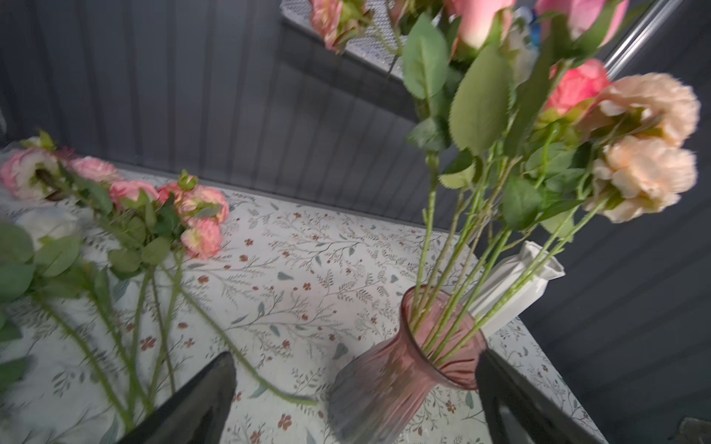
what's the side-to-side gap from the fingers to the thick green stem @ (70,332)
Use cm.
33.0 centimetres left
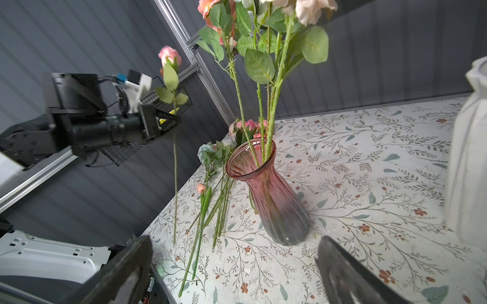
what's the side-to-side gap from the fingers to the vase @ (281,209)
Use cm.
9.2 centimetres right
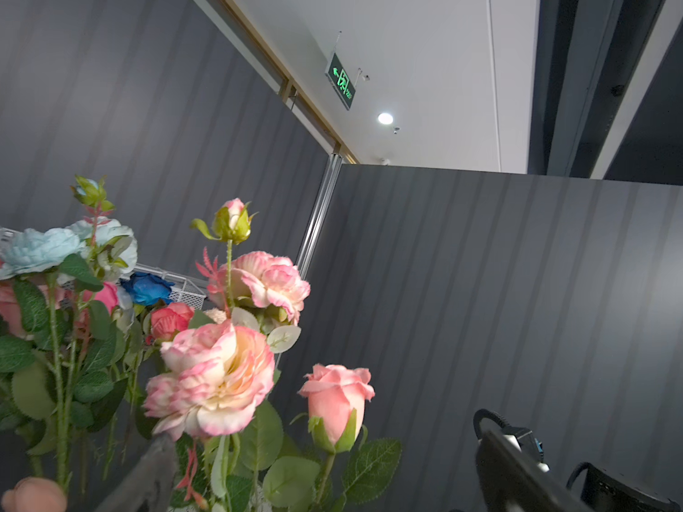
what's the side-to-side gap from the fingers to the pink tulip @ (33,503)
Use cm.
24.1 centimetres left
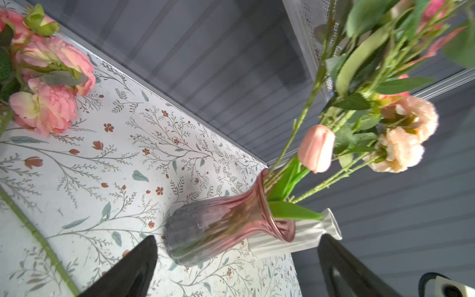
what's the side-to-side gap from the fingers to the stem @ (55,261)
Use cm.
20.9 centimetres left
